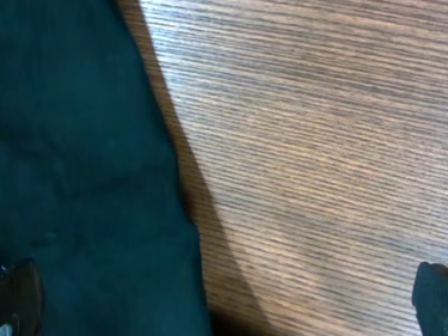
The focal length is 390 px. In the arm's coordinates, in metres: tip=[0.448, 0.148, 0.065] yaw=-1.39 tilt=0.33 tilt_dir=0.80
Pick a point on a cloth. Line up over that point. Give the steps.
Cloth: at (18, 157)
Going straight down, the gripper lands at: (270, 192)
Error right in the image ≈ -0.125 m
Error up in the image ≈ 0.010 m
Image right, in the arm's axes = (cos(yaw), sin(yaw)) = (cos(-1.39), sin(-1.39)) = (0.180, -0.984)
Image up, in the arm's axes = (-sin(yaw), cos(yaw)) = (0.984, 0.180)
Move = error right × image right + error up × image up = -0.125 × (0.180, -0.984) + 0.010 × (0.984, 0.180) = (-0.013, 0.125) m
Target = tip + move = (0.448, 0.148) + (-0.013, 0.125) = (0.435, 0.273) m
Distance to move = √((-0.013)² + 0.125²) = 0.126 m
Lined up before the move (within 0.02 m)? 0.126 ≥ 0.02, so no
